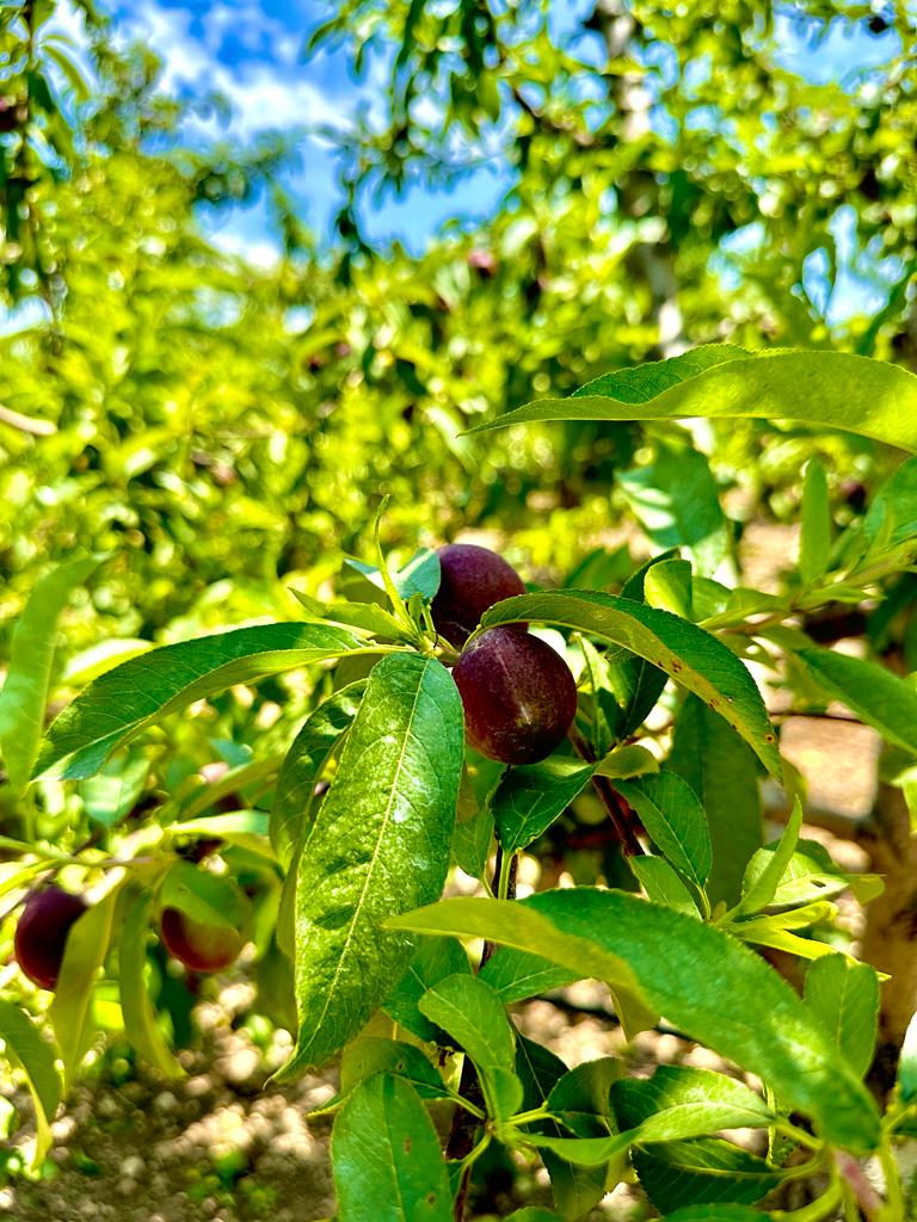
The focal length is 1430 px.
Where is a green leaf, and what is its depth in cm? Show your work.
Pixel: (682, 989)
Opposite edges: (444, 902), (877, 1115)
Apparent size = √((877 − 444)² + (1115 − 902)²) = 483 px
Actual size ≈ 11.0 cm
Distance = focal length × actual size ÷ apparent size = 1430 × 11.0 ÷ 483 = 32.6 cm
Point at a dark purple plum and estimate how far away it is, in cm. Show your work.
Pixel: (515, 696)
Opposite edges: (492, 628), (536, 761)
Apparent size = √((536 − 492)² + (761 − 628)²) = 140 px
Actual size ≈ 4.3 cm
Distance = focal length × actual size ÷ apparent size = 1430 × 4.3 ÷ 140 = 43.9 cm
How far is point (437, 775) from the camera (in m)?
0.382
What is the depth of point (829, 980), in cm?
36.4
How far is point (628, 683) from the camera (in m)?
0.486
